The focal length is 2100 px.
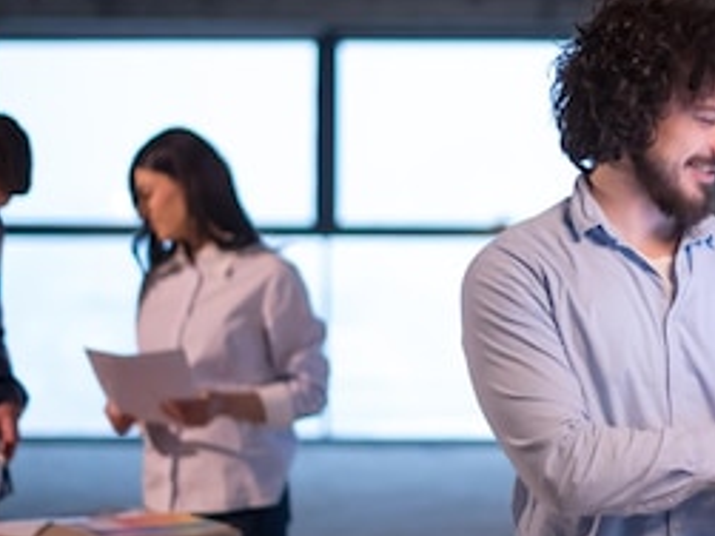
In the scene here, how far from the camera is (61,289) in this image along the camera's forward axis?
12.6m

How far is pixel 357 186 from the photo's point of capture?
12.3 m

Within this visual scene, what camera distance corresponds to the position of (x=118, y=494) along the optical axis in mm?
9826

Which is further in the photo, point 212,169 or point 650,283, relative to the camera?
point 212,169

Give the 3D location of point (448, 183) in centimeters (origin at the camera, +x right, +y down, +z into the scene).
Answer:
(54, -49, 1238)

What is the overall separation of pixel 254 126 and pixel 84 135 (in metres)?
1.01

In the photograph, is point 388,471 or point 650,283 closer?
point 650,283

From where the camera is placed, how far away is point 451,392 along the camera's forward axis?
12.5 metres

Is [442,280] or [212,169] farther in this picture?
[442,280]

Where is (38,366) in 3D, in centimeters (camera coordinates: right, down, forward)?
(-188, 58, 1267)

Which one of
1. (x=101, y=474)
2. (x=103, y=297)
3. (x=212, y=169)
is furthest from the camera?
(x=103, y=297)

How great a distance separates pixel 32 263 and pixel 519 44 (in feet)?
10.3

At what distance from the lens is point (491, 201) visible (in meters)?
12.4

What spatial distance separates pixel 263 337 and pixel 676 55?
204 cm

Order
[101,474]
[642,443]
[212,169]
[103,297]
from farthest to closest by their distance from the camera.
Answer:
[103,297] → [101,474] → [212,169] → [642,443]

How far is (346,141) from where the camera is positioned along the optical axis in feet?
40.4

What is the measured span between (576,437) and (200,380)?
2054 millimetres

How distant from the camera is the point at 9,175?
12.9 feet

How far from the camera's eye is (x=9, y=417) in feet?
13.4

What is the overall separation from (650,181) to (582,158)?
9 cm

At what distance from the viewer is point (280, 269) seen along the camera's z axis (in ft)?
13.8

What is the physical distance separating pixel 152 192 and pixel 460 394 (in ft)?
27.7

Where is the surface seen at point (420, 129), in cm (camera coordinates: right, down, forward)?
(37, -81, 1236)
